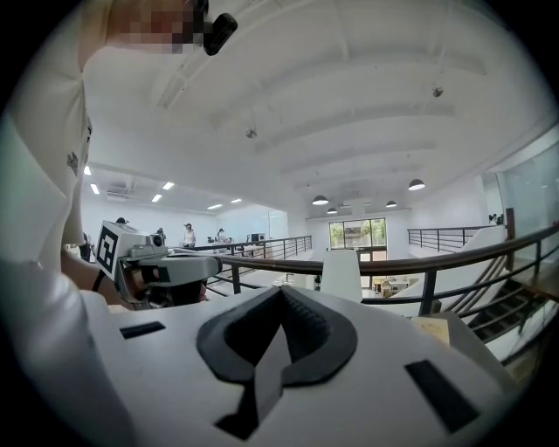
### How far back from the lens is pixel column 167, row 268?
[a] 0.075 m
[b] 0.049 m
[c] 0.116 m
c

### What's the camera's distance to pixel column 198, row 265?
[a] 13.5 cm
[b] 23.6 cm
a

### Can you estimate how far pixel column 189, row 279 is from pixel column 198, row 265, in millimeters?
20 mm

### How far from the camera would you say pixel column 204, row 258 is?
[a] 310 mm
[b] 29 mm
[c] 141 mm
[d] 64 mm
c

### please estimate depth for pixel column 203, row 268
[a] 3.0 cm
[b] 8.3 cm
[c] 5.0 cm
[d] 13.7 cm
d

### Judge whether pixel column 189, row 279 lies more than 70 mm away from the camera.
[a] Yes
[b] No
a

